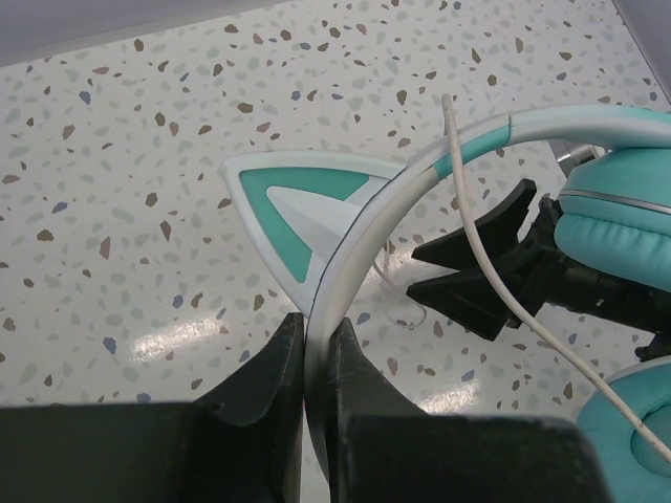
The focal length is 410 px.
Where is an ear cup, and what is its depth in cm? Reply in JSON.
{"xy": [621, 240], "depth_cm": 11.5}
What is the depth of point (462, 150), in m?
0.110
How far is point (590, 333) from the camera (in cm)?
52.2
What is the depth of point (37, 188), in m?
0.504
